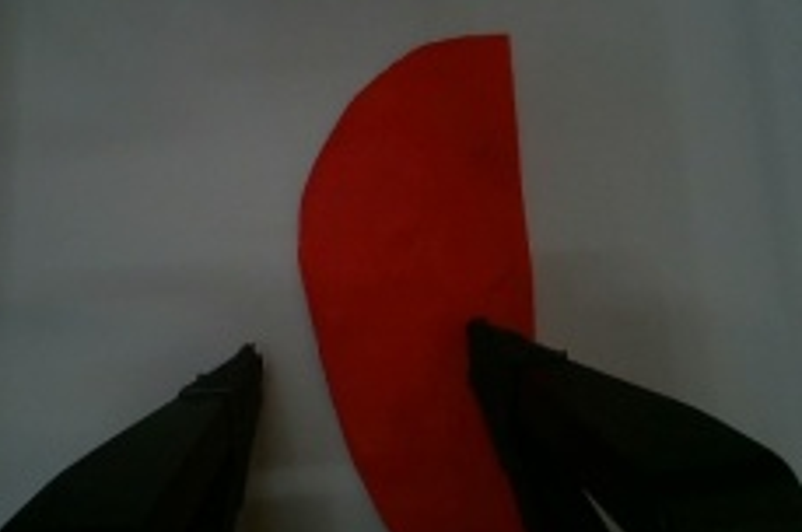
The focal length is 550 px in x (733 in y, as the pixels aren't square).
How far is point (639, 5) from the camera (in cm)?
16.6
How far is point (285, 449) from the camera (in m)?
0.150
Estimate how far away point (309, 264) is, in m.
0.150
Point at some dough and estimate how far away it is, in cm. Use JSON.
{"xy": [436, 278], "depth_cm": 15.0}
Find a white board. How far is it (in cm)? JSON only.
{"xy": [117, 138], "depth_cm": 15.7}
